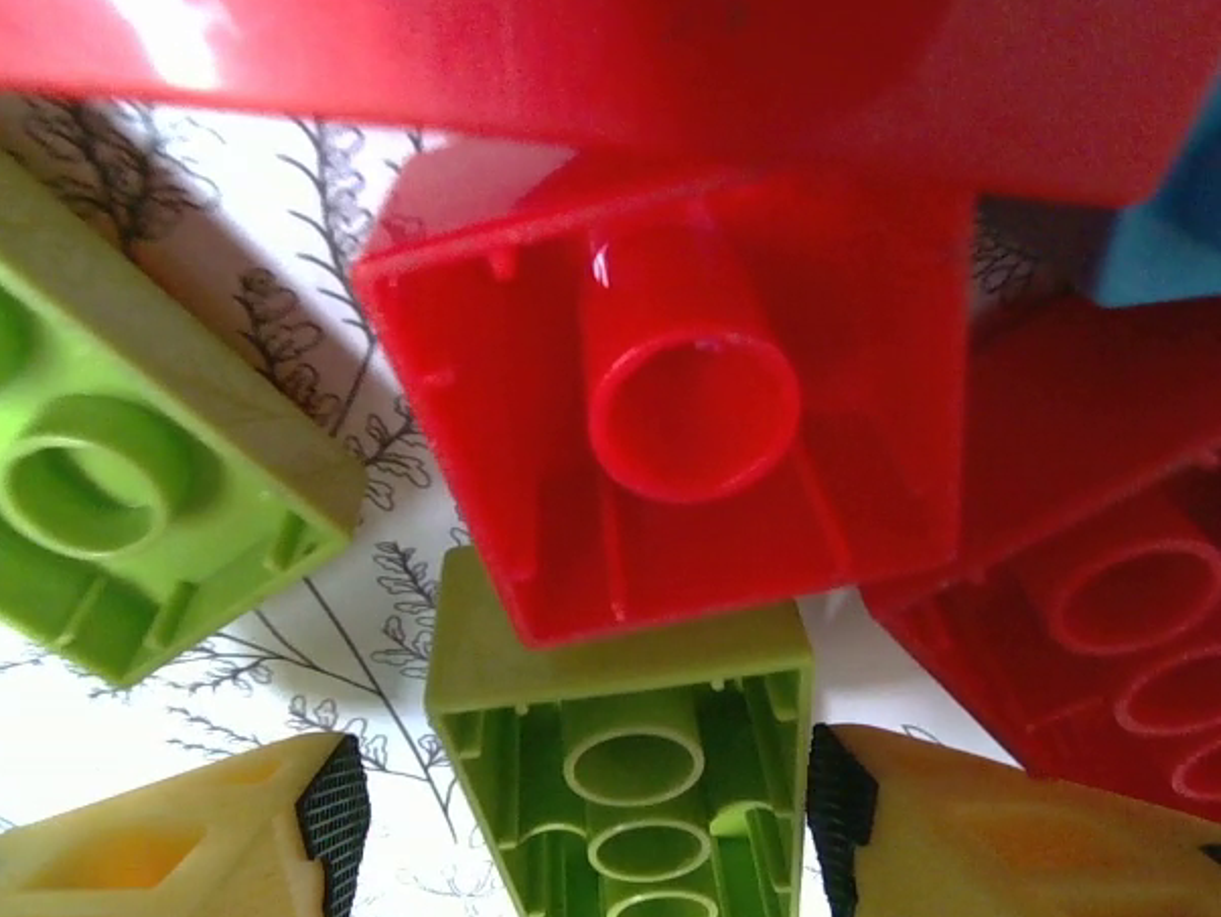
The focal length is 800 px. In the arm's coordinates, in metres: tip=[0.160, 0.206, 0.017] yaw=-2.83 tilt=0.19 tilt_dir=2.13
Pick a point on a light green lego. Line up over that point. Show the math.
Light green lego: at (633, 767)
Going straight down, the gripper lands at: (588, 765)
Error right in the image ≈ 0.003 m
Error up in the image ≈ 0.014 m
Image right, in the arm's axes = (cos(yaw), sin(yaw)) = (cos(-2.83), sin(-2.83)) = (-0.952, -0.307)
Image up, in the arm's axes = (-sin(yaw), cos(yaw)) = (0.307, -0.952)
Move = error right · image right + error up · image up = 0.003 · (-0.952, -0.307) + 0.014 · (0.307, -0.952) = (0.001, -0.014) m
Goal = tip + move = (0.160, 0.206) + (0.001, -0.014) = (0.161, 0.192) m
Distance to move = √(0.001² + (-0.014)²) = 0.014 m
Lined up before moving (within 0.02 m)? 0.014 < 0.02, so yes
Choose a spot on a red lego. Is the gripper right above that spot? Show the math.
Red lego: at (682, 378)
Going straight down, the gripper lands at: (588, 765)
Error right in the image ≈ 0.006 m
Error up in the image ≈ 0.057 m
Image right, in the arm's axes = (cos(yaw), sin(yaw)) = (cos(-2.83), sin(-2.83)) = (-0.952, -0.307)
Image up, in the arm's axes = (-sin(yaw), cos(yaw)) = (0.307, -0.952)
Move = error right · image right + error up · image up = 0.006 · (-0.952, -0.307) + 0.057 · (0.307, -0.952) = (0.012, -0.056) m
Goal = tip + move = (0.160, 0.206) + (0.012, -0.056) = (0.172, 0.150) m
Distance to move = √(0.012² + (-0.056)²) = 0.057 m
Lined up (within 0.02 m)? 0.057 ≥ 0.02, so no
